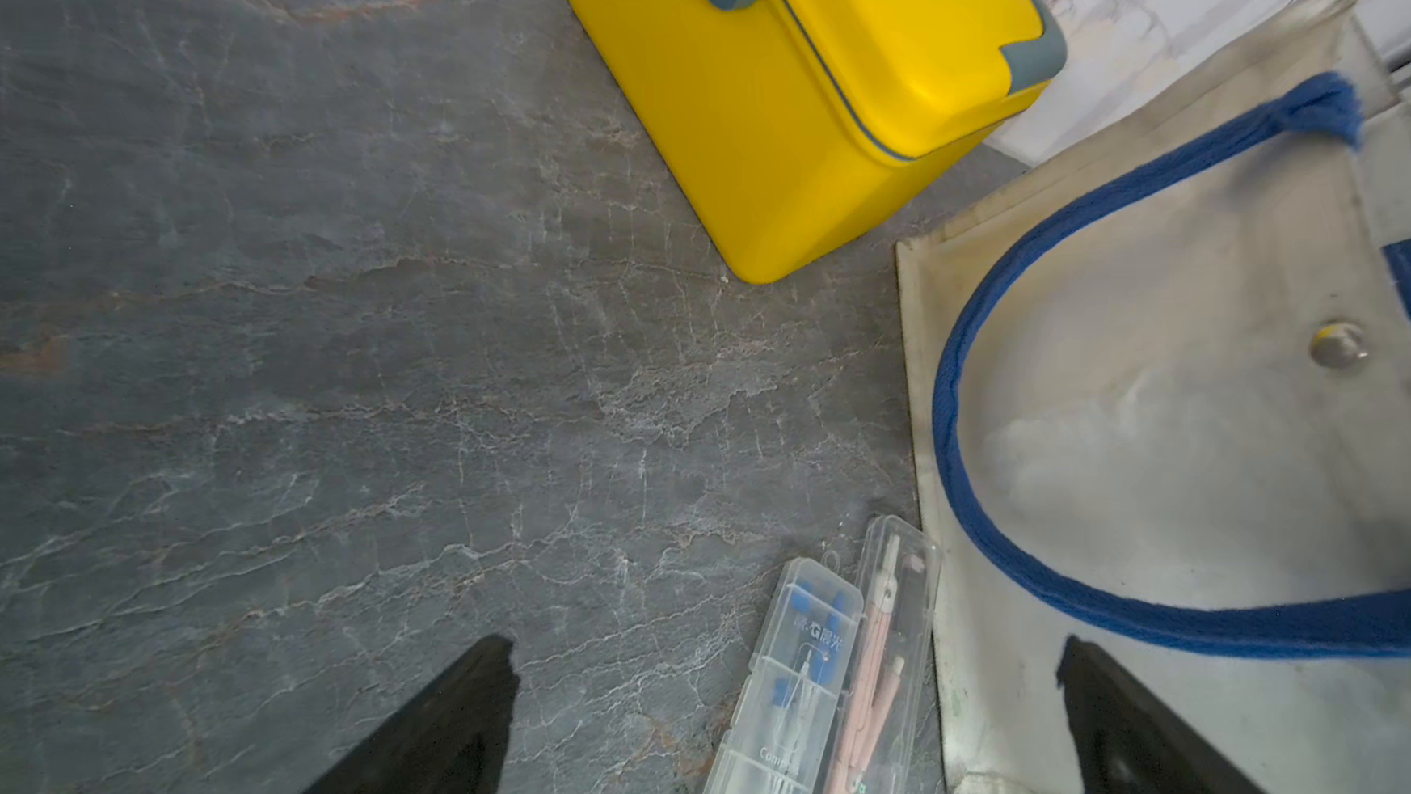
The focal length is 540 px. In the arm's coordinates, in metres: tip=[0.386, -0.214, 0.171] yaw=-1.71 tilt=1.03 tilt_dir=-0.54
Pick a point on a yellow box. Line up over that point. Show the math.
Yellow box: at (819, 26)
Spot straight below the gripper: (572, 646)
Offset right in the image ~ 0.023 m
Offset up in the image ~ 0.192 m
Image right, in the arm's axes = (cos(yaw), sin(yaw)) = (cos(-1.71), sin(-1.71)) = (-0.139, -0.990)
Image up, in the arm's axes = (-sin(yaw), cos(yaw)) = (0.990, -0.139)
Move = offset right * image right + offset up * image up = 0.023 * (-0.139, -0.990) + 0.192 * (0.990, -0.139) = (0.187, -0.049) m
New position = tip + move = (0.386, -0.214) + (0.187, -0.049) = (0.573, -0.263) m
Distance to move = sqrt(0.187**2 + (-0.049)**2) = 0.193 m
Lined up before moving (within 0.02 m)? 0.193 >= 0.02, so no
